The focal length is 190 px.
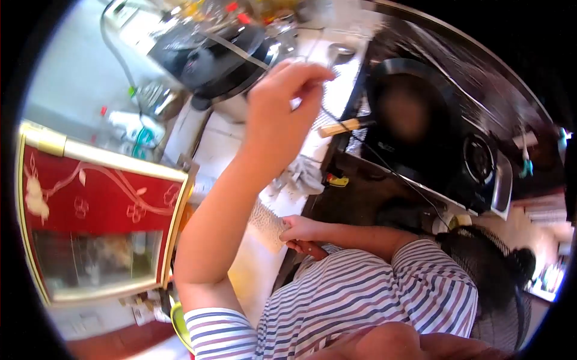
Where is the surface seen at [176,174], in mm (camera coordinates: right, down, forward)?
(-322, -15, 413)

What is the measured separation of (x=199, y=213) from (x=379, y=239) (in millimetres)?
348

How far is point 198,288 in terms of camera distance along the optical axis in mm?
190

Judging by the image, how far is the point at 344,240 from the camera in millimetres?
380

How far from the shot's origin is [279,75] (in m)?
0.134

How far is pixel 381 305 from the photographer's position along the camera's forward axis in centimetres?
16.7

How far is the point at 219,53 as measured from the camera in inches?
13.85

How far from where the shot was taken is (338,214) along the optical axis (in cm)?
133.7

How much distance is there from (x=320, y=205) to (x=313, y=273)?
3.419 feet

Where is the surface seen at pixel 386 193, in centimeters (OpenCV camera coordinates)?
(62.7, 9.3, 120.2)

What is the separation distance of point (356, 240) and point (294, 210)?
213 mm

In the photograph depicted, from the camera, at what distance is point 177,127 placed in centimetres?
55.5

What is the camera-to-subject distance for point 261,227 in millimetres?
444

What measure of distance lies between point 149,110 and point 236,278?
25.22 inches

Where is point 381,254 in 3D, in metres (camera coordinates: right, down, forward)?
(0.170, 0.150, 0.327)

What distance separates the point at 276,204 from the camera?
1.762 ft
